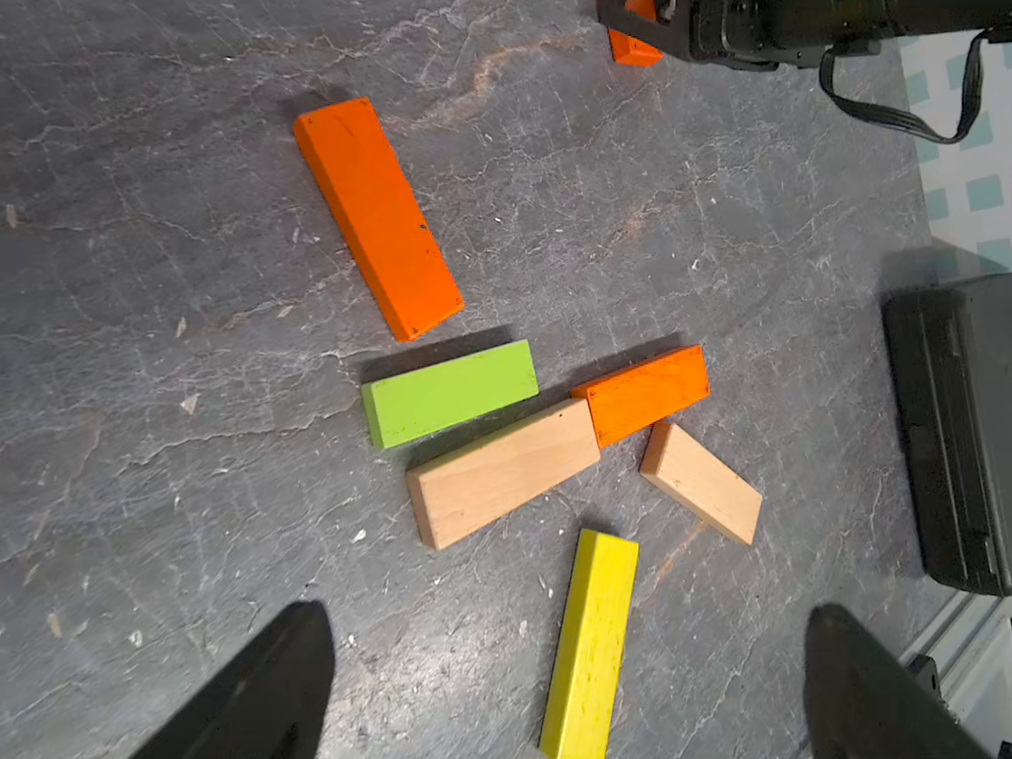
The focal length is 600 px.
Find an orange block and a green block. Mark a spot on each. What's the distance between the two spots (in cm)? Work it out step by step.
Orange block: pixel (344, 143), depth ≈ 22.9 cm
Green block: pixel (415, 403), depth ≈ 23.6 cm
Difference in the image plane ≈ 9.8 cm
Depth difference = 23.6 - 22.9 = 0.7 cm
Straight-line distance = √(difference in the image plane² + depth difference²) = √(9.8² + 0.7²) = 9.8 cm
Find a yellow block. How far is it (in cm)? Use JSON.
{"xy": [599, 596], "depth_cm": 27.8}
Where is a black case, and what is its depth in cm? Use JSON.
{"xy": [961, 329], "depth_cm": 47.4}
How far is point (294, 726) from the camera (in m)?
0.089
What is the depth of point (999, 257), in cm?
60.5
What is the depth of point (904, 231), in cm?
56.6
